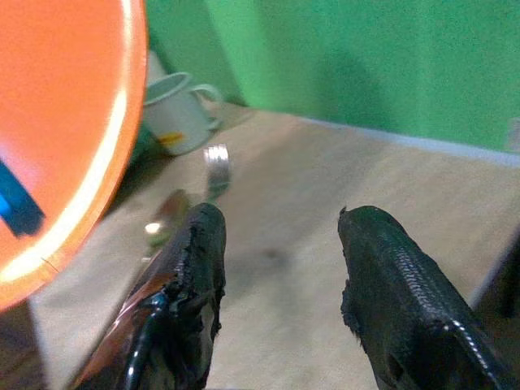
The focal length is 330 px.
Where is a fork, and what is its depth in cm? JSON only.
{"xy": [217, 162], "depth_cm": 36.2}
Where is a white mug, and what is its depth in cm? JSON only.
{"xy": [175, 110], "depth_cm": 38.3}
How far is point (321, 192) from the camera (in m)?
0.27
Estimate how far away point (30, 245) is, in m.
0.16
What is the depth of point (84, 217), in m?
0.15
